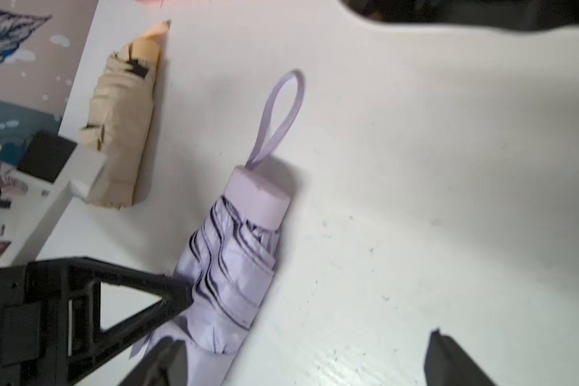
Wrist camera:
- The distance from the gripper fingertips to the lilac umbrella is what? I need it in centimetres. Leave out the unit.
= 15.4
